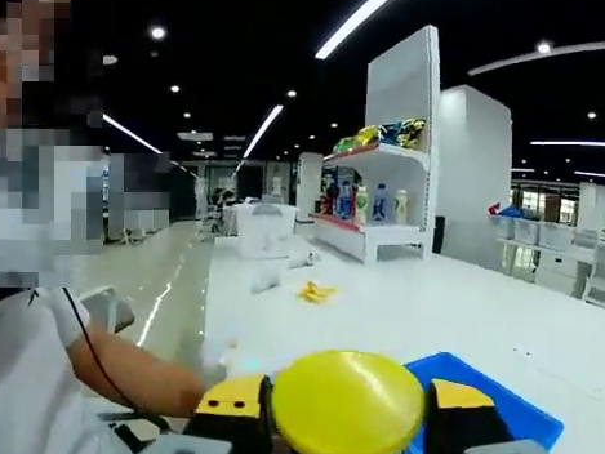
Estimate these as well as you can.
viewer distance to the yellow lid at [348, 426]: 7.2 centimeters.
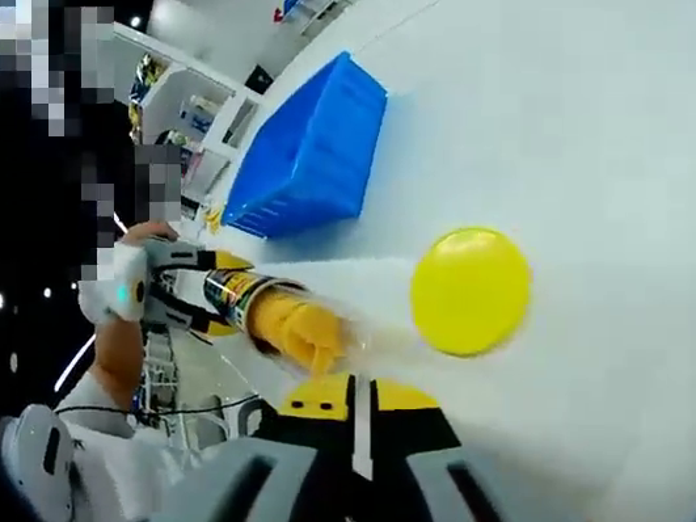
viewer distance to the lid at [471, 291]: 13.4 centimeters.
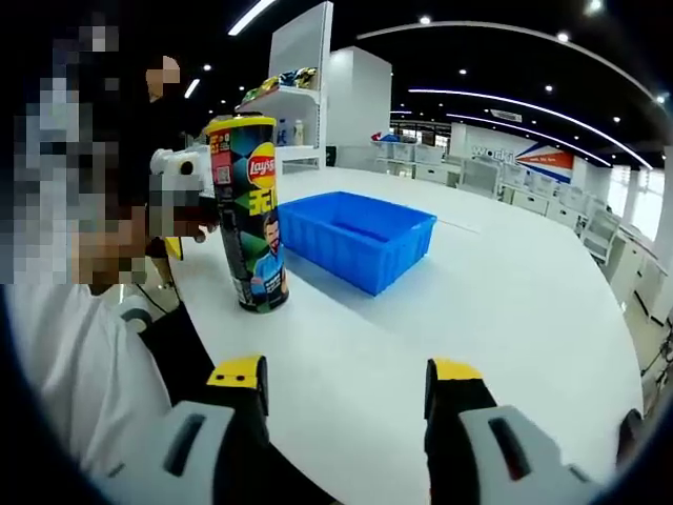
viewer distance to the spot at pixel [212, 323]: 21.4 centimeters.
